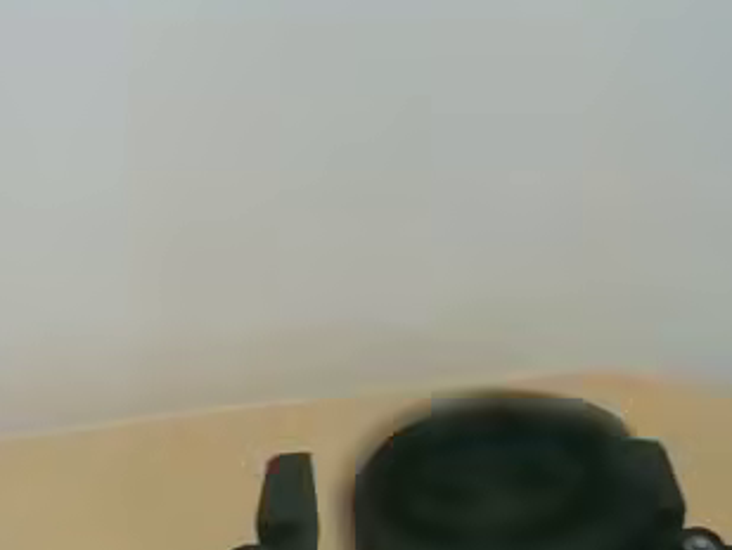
The depth of the spot at (633, 359) is 14.7 in.
The camera is separated from the spot at (313, 176) by 12.3 in.
Seen from the camera, the spot at (633, 20) lies at a depth of 11.2 in.
